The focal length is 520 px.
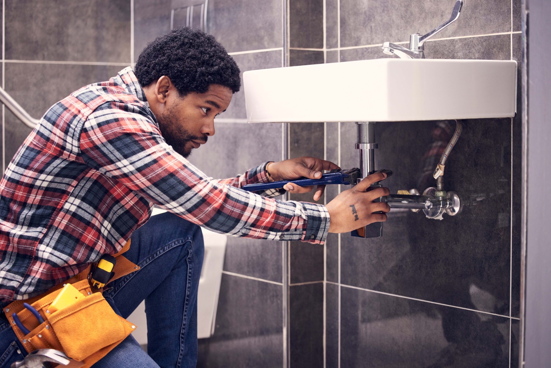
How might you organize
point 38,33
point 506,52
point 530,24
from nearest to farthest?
point 530,24 < point 506,52 < point 38,33

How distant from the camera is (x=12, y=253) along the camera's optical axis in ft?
3.24

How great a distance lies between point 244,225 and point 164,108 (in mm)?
317

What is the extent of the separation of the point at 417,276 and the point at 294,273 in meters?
0.37

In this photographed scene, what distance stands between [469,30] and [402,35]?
0.19m

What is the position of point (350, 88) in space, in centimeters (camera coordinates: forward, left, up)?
(100, -14, 18)

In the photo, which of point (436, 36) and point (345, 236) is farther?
point (345, 236)

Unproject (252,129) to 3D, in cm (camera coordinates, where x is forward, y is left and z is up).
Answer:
(163, 7, 17)

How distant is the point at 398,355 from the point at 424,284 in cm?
23

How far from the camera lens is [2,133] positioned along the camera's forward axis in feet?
6.59

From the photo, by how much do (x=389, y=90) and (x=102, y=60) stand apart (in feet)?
4.83

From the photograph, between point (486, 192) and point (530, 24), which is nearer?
point (530, 24)

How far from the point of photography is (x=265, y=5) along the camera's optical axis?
155 cm

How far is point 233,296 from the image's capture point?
1.73m

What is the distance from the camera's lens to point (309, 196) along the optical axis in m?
1.59

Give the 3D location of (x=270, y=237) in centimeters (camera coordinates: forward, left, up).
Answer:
(104, 1, -11)

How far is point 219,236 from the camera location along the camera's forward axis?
1719 millimetres

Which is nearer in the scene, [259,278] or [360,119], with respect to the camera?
[360,119]

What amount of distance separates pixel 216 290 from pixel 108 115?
929 millimetres

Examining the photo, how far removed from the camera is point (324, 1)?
157 cm

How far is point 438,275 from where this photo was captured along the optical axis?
1358 mm

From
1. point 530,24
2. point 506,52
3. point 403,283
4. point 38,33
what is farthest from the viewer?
point 38,33

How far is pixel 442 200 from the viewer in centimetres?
130
